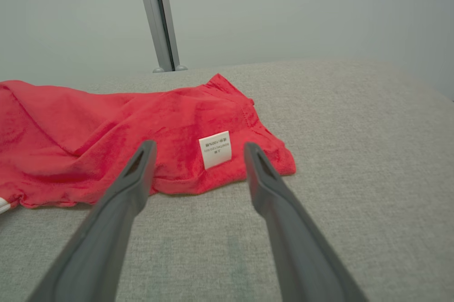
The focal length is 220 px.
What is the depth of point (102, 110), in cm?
24.0
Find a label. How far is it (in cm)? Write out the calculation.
Position in the image: (214, 149)
Edges: (201, 153), (231, 147)
Apparent size = sqrt((231 - 201)^2 + (153 - 147)^2) = 31 px
True size: about 2.6 cm
Depth = focal length * true size / apparent size = 220 * 2.6 / 31 = 18.5 cm
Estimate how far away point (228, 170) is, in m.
0.191
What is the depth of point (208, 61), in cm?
67.3
